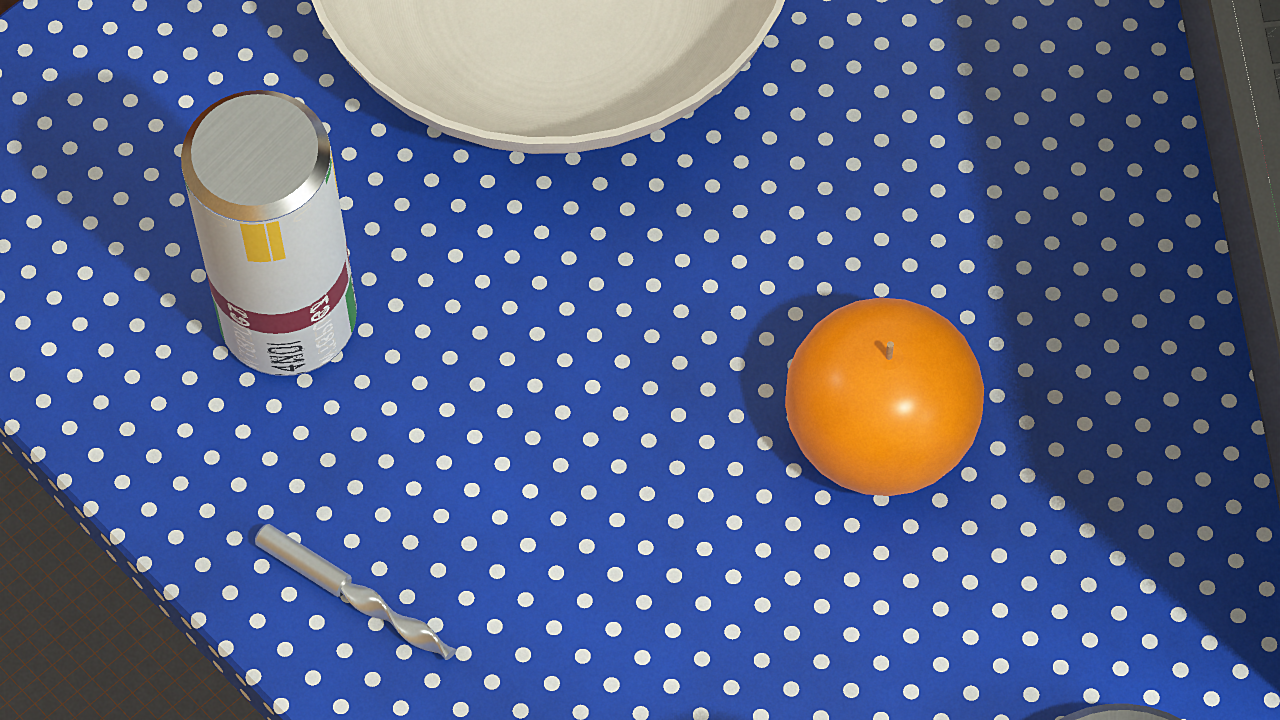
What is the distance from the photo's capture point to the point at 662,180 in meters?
1.513

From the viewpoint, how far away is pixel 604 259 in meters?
1.498

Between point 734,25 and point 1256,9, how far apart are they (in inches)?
8.17

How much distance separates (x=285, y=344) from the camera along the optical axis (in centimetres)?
144.9

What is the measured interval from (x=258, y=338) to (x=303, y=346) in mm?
18

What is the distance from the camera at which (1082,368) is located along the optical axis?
1.476m

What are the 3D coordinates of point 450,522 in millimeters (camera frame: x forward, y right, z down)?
(1450, -71, 61)

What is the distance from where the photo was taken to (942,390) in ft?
4.606

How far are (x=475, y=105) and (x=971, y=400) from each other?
0.240 metres

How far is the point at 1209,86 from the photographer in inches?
55.29

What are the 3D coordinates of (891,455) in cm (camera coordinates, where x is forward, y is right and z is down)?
(140.4, 9.1, 3.5)

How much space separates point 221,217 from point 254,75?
184 millimetres

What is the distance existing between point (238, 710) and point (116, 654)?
81 mm

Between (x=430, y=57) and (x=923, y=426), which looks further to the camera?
(x=430, y=57)

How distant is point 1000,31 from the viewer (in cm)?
154.1

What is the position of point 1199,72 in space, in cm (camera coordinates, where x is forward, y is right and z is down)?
(147.7, 21.4, -11.0)

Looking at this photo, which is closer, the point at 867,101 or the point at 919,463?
the point at 919,463

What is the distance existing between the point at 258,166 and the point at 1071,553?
0.336 m

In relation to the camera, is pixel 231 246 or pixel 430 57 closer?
pixel 231 246

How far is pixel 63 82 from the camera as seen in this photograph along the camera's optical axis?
5.034 ft

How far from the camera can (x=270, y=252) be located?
1382 millimetres
